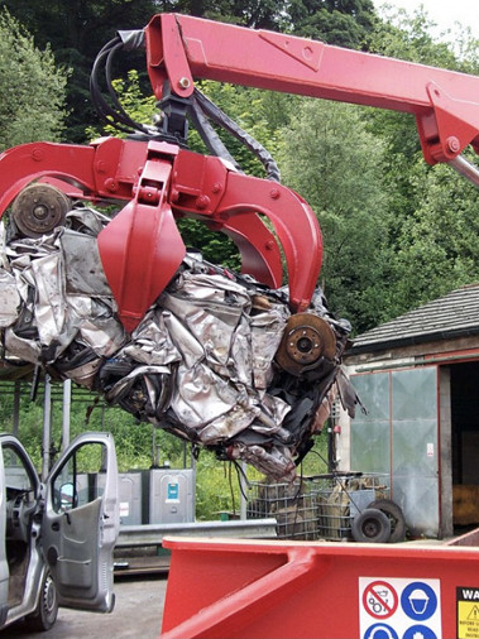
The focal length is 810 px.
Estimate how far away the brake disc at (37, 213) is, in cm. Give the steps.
Endpoints: (60, 189), (19, 231)
Real size ≈ 31.6 cm
Size in pixels = √((60 − 19)² + (231 − 189)²) = 59 px
Depth = focal length × real size / size in pixels = 810 × 31.6 / 59 = 433.8 cm
